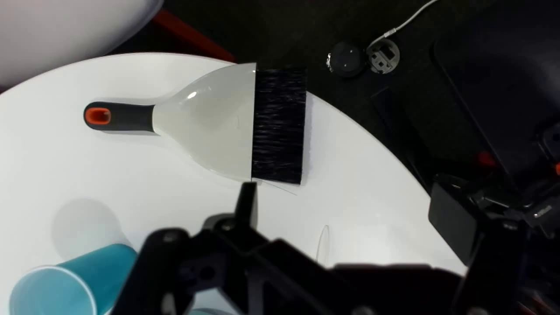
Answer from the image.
The z-distance from the camera to the spot at pixel <122, 283> is 39 cm.
Comparing the spot at pixel <196, 116> with the spot at pixel <19, 225>, the object at greater depth is the spot at pixel <19, 225>.
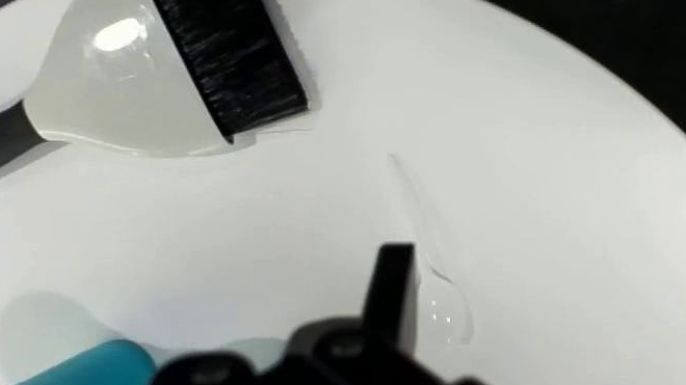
The z-distance from the camera to the spot at pixel <641, 318> is 52 cm.
Comparing the spot at pixel <548, 118> with the spot at pixel <270, 249>, the object at greater depth is the spot at pixel <270, 249>.
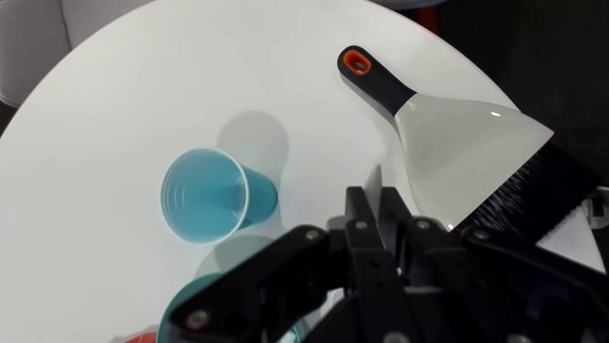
The z-distance from the camera to the spot at pixel <146, 231> is 49 cm.
Comparing the spot at pixel <11, 168> with the spot at pixel <208, 15>, the object at greater depth is the spot at pixel <11, 168>.
